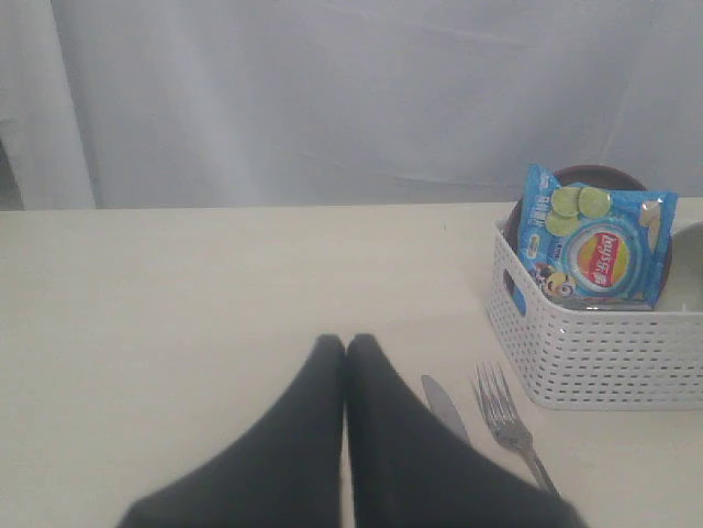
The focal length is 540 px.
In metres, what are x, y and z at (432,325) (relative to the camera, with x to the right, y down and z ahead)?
(0.074, 0.076, 0.481)

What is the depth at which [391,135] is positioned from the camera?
89.7 cm

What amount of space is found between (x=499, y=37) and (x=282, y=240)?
19.39 inches

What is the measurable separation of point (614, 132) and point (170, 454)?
837mm

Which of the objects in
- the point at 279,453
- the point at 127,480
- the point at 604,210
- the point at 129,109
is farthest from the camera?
the point at 129,109

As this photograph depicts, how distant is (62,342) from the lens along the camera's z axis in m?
0.45

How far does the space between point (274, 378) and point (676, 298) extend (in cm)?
32.2

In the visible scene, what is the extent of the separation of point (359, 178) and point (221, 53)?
0.967 ft

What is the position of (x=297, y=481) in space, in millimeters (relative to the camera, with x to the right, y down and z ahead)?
(-6, 28, 62)

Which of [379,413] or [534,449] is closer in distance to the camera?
[379,413]

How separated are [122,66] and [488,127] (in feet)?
1.89

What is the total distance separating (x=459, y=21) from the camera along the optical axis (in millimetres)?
831

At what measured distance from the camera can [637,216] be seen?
1.336 ft

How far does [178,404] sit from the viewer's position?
0.39m

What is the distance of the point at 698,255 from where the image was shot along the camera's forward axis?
43.9 centimetres

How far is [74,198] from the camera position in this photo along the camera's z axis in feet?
2.69

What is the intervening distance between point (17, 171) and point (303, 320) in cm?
54.4

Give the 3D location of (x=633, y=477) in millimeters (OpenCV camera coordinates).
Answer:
(179, 150, 345)

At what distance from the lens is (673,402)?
39.7cm

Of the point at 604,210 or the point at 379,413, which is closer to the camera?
the point at 379,413

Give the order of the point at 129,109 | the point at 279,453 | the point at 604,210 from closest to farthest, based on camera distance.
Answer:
the point at 279,453, the point at 604,210, the point at 129,109

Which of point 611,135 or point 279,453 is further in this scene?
point 611,135

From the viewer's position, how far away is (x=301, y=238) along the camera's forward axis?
621mm
